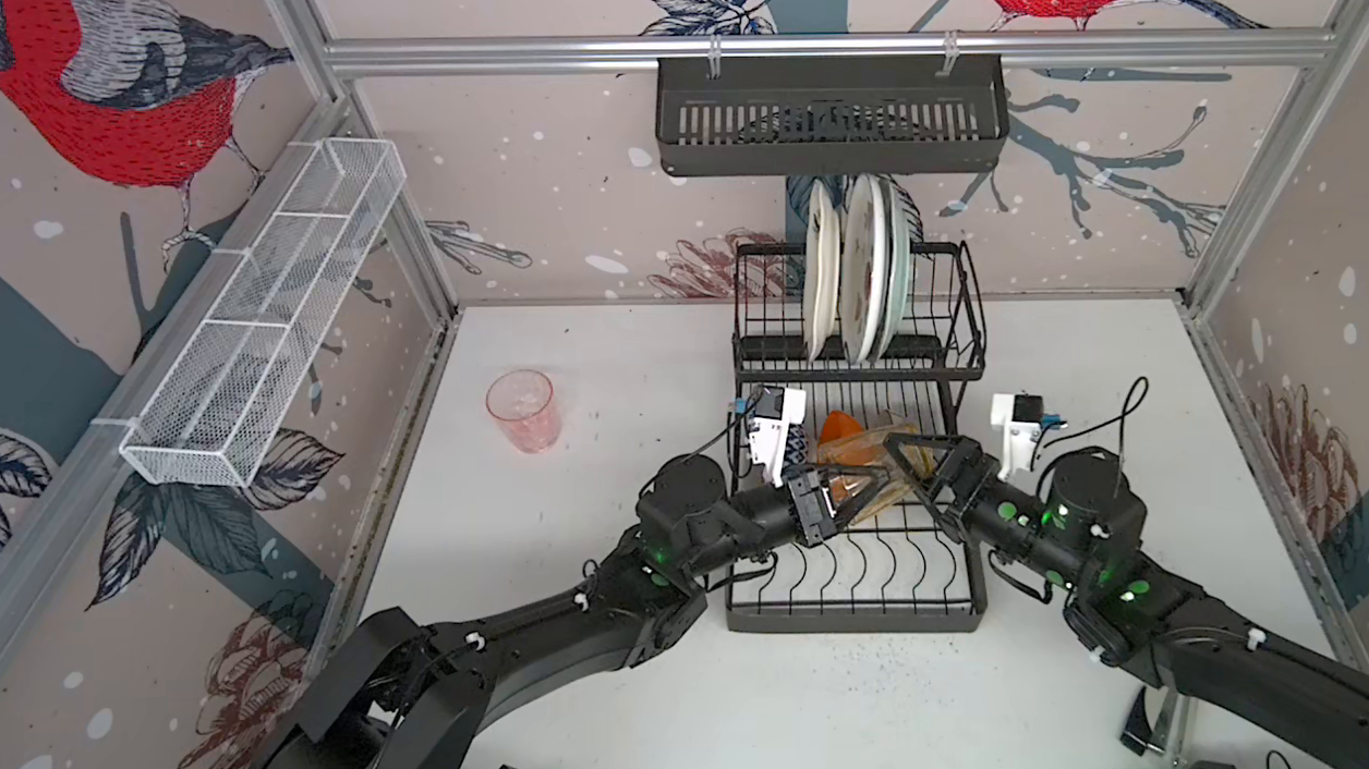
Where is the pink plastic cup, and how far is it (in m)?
(528, 416), 0.993 m
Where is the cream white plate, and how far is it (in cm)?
(821, 285), 76.2 cm
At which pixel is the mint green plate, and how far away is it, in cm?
(872, 285), 75.3 cm
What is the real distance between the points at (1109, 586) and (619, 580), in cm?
38.8
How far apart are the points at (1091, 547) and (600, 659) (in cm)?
38.2
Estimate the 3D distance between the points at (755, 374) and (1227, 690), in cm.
48.4
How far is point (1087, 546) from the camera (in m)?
0.621
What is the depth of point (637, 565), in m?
0.671
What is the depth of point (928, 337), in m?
1.144
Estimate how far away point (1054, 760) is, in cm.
81.0
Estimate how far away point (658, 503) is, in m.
0.617
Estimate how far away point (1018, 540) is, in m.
0.676
